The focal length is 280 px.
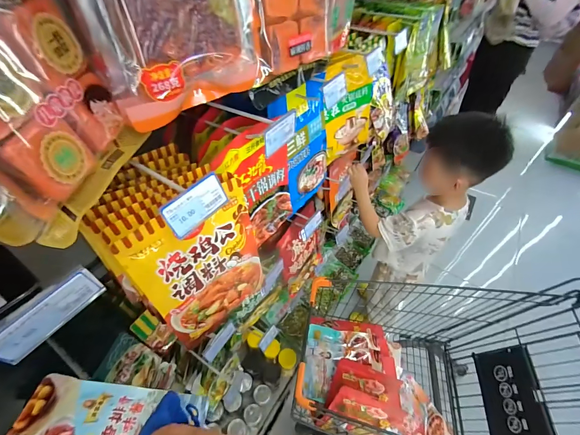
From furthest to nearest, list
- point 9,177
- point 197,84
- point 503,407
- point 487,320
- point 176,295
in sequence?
point 487,320, point 503,407, point 176,295, point 197,84, point 9,177

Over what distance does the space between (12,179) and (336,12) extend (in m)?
0.542

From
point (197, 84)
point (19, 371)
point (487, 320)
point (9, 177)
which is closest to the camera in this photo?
point (9, 177)

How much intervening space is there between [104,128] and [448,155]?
750mm

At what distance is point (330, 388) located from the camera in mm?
760

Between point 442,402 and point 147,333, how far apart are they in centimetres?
94.9

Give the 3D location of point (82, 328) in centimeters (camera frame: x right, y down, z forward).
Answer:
(-46.7, 25.1, 63.7)

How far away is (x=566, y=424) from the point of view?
25.15 inches

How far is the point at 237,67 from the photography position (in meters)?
0.335

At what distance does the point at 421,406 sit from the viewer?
0.880 m

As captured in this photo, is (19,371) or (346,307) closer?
(19,371)

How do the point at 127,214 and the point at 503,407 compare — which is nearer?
the point at 127,214

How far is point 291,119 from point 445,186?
0.576 metres

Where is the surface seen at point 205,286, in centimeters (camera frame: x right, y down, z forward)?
(-12.8, 10.5, 43.2)

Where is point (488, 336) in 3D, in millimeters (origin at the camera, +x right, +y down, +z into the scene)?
(645, 386, 919)

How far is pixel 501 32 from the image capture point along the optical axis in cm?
175.5

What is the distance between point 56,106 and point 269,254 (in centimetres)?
60.6

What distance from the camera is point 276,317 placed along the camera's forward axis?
4.079 ft

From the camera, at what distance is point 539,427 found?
677 millimetres

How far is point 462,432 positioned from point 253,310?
72.1 cm

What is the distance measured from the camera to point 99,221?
0.340m

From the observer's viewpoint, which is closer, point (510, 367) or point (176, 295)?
point (176, 295)

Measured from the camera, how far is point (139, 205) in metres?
0.360
